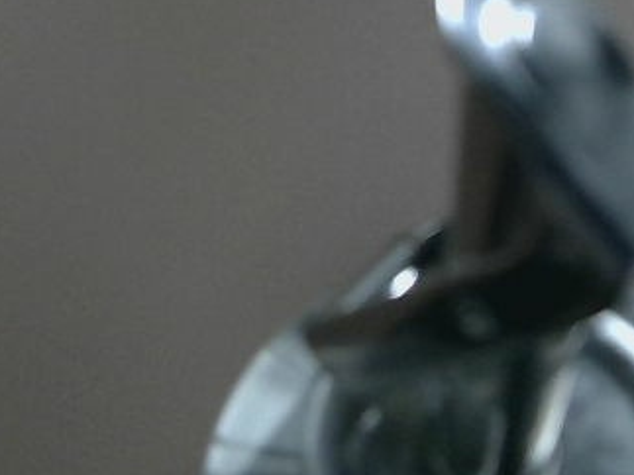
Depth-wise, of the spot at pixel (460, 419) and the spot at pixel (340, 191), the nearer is the spot at pixel (460, 419).
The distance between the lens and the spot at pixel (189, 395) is 269 millimeters.
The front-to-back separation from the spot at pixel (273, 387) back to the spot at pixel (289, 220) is 79 millimeters.
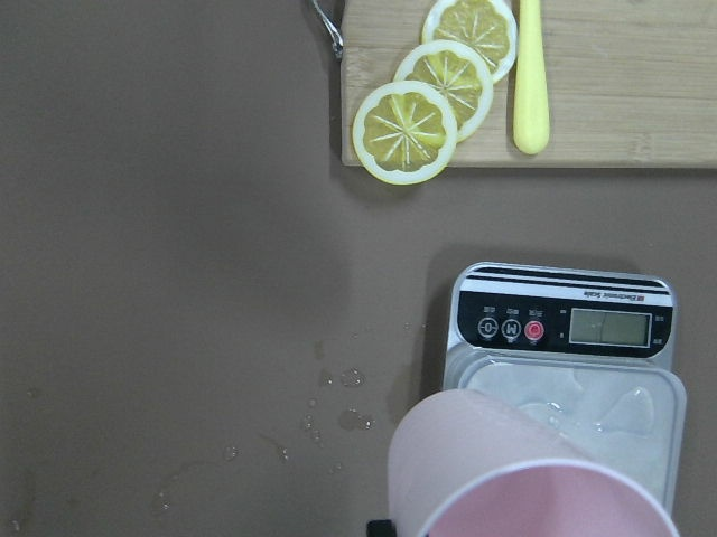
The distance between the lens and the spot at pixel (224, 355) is 306 millimeters.
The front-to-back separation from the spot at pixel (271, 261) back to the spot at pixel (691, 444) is 49 millimeters.
